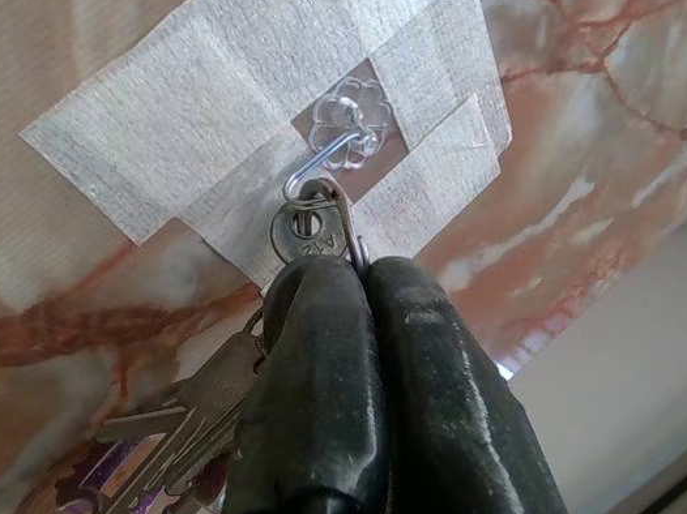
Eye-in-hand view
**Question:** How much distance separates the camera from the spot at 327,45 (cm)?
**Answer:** 11 cm.

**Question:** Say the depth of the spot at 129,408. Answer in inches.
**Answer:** 6 in.

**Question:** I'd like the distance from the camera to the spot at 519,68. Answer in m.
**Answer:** 0.16 m.

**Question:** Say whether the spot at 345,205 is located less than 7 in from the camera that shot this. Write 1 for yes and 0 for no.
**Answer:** 1

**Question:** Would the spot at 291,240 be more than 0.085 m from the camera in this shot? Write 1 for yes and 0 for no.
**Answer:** 1

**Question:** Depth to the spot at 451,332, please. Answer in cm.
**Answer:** 7 cm.

